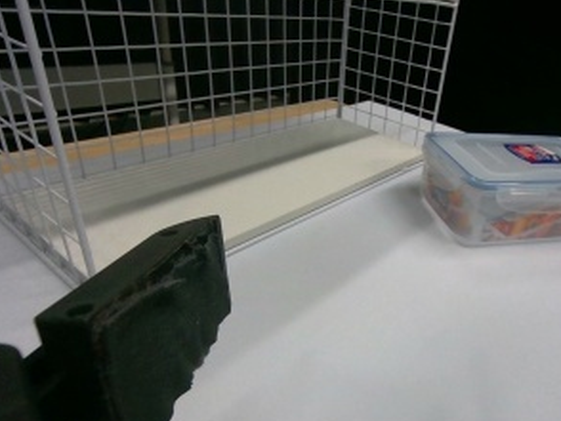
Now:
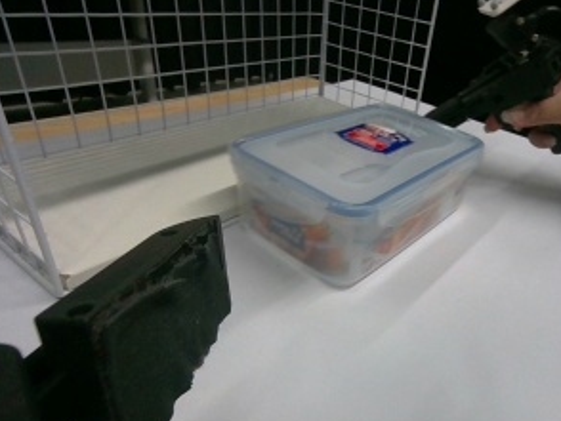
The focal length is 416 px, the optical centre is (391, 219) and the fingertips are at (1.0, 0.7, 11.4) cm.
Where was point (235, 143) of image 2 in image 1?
[258, 165]
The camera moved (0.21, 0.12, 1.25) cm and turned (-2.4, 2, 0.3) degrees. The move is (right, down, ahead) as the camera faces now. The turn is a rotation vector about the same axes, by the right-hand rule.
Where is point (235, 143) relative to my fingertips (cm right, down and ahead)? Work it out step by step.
Same point in image 1: (258, 165)
Lens distortion: small
Corrected for the turn = (258, 165) rotated by (2.4, -2, -0.3) degrees = (241, 147)
Parallax in x = 241 - 235 = 6 px, too small to triangulate
Depth: about 28.5 cm
Right of the camera = (x - centre x) * depth / focal length = (235 - 391) * 28.5 / 416 = -10.7 cm
Down from the camera = (y - centre y) * depth / focal length = (143 - 219) * 28.5 / 416 = -5.2 cm
Offset = (right, down, depth) - fingertips = (-10.7, -5.2, 28.5) - (1.0, 0.7, 11.4) = (-11.7, -5.9, 17.1) cm
Would closing now pinch that exact spot? no
